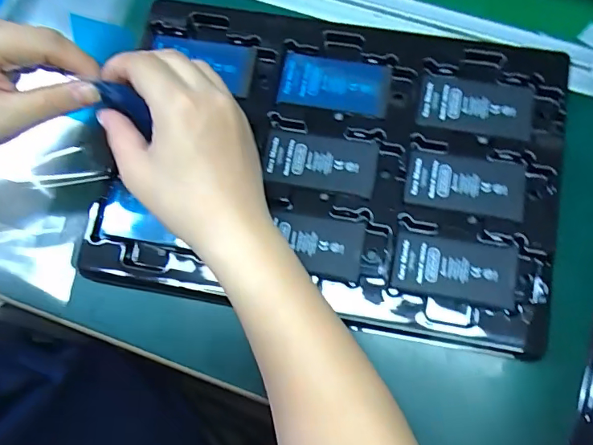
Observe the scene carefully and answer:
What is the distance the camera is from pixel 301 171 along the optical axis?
0.341 metres

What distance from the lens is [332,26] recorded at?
361mm

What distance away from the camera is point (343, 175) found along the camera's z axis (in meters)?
0.338

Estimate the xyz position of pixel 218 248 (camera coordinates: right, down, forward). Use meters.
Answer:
(-0.042, 0.014, 0.247)

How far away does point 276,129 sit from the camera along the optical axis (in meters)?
0.351

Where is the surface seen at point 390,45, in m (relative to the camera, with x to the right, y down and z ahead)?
(0.073, -0.137, 0.351)

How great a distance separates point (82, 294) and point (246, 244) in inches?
8.92

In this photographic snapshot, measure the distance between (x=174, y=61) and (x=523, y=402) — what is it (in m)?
0.309

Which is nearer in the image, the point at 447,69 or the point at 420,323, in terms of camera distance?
the point at 420,323

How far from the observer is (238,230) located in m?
0.246

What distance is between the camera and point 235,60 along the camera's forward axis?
37.3 centimetres

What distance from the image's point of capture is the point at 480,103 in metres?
0.338

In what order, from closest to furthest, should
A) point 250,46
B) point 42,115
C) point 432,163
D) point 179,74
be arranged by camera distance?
point 179,74
point 42,115
point 432,163
point 250,46

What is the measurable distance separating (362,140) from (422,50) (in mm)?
84

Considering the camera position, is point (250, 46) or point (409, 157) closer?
point (409, 157)

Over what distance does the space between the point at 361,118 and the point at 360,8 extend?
4.39 inches

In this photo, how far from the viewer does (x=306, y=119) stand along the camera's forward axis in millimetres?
350

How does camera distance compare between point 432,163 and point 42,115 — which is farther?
point 432,163

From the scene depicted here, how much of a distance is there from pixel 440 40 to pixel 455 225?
0.472 feet

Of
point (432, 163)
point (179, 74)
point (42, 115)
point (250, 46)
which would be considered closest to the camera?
point (179, 74)

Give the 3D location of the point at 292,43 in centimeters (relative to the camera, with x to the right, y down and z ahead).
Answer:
(-0.2, -14.1, 36.3)

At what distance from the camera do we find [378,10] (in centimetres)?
38.4

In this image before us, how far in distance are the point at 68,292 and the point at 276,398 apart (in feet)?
0.817
